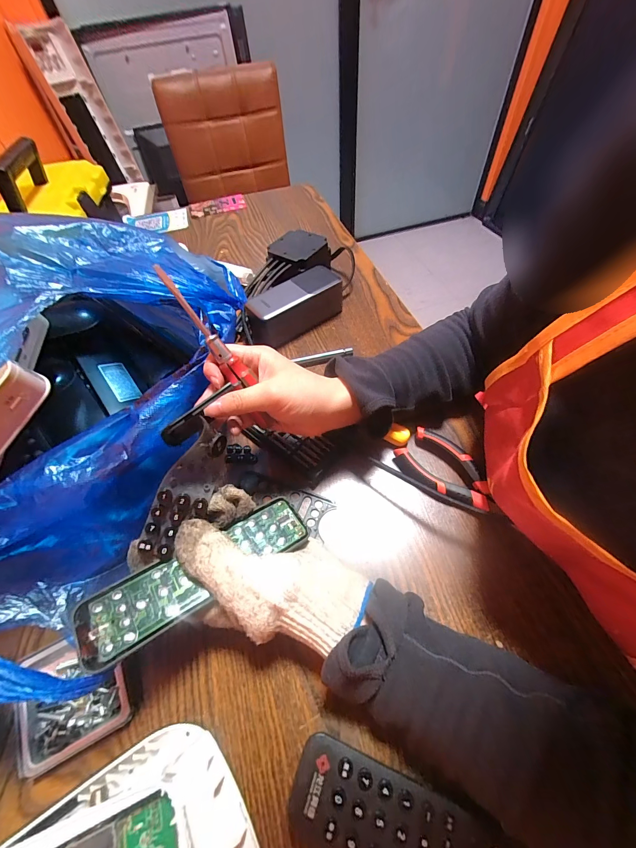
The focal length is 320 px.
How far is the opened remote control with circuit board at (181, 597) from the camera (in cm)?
22.2
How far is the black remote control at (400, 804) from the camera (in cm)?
17.9
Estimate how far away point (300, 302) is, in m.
0.42
